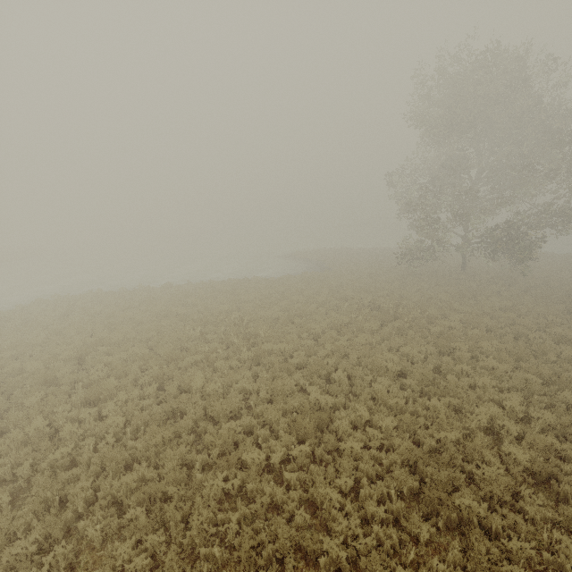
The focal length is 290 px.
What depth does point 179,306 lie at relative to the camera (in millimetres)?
19000

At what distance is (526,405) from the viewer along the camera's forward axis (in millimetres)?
9438

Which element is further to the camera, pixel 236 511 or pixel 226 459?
pixel 226 459

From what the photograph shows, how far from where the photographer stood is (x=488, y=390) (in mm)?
9664

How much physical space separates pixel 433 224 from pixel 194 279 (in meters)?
22.7

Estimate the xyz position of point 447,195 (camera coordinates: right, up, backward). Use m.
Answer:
(14.80, 8.32, -26.23)

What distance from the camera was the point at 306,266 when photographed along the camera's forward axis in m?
34.3

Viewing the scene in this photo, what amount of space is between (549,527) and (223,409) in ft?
25.2

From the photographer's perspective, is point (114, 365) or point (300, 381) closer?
point (300, 381)

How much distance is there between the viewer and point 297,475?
6832 mm

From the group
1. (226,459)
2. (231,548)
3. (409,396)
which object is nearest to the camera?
(231,548)

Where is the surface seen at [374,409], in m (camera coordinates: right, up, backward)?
(2.81, -3.96, -9.14)

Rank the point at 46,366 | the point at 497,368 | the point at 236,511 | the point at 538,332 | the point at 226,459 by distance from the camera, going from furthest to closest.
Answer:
the point at 538,332
the point at 46,366
the point at 497,368
the point at 226,459
the point at 236,511

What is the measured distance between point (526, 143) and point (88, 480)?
30.6m

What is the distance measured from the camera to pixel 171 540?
5.76 meters

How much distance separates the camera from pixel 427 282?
2467cm

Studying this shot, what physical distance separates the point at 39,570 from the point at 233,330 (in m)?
9.69

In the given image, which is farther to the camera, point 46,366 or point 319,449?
point 46,366

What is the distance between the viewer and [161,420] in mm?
8828

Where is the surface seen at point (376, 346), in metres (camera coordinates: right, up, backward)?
(4.14, -2.75, -13.04)

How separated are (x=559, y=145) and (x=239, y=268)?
1160 inches

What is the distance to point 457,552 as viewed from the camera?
203 inches

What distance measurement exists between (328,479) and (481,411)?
16.9 feet
